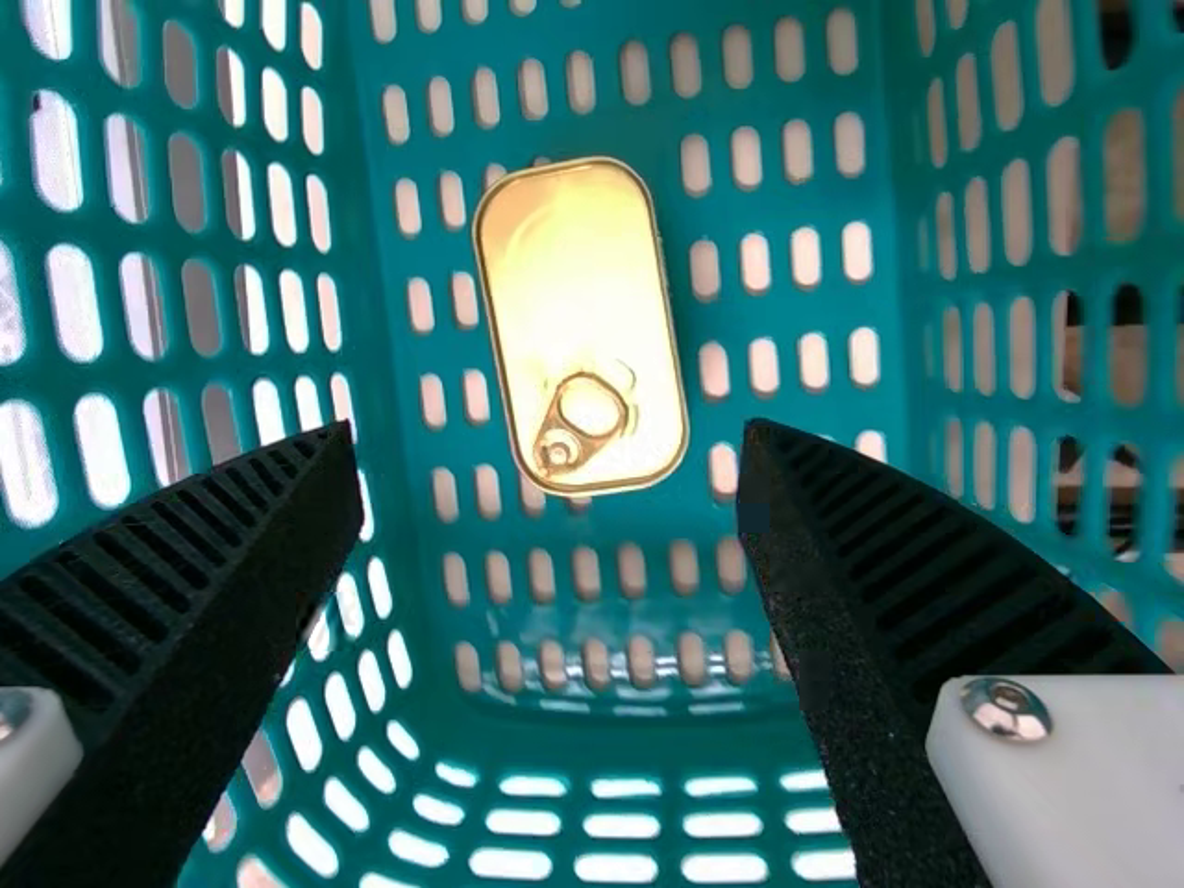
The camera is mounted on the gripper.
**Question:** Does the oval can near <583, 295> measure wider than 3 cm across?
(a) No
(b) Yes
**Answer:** b

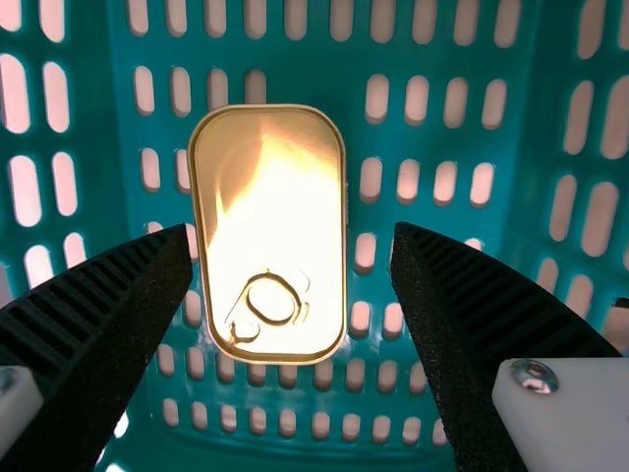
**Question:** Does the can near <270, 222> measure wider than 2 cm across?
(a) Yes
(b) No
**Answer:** a

